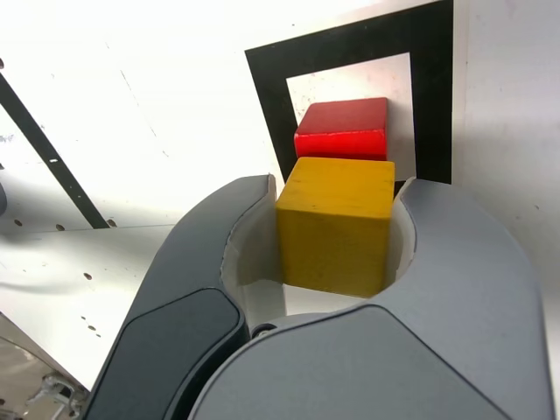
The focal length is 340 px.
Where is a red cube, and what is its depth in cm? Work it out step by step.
Position in the image: (342, 132)
Opposite edges: (298, 127), (387, 129)
Apparent size = √((387 − 298)² + (129 − 127)²) = 89 px
Actual size ≈ 4.1 cm
Distance from the camera = focal length × actual size ÷ apparent size = 340 × 4.1 ÷ 89 = 15.7 cm
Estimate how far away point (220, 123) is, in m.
0.206
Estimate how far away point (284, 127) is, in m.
0.197
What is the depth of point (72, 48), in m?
0.200
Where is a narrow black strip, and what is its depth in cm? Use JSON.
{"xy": [44, 149], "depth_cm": 25.8}
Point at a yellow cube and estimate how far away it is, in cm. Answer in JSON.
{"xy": [335, 224], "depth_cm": 11.4}
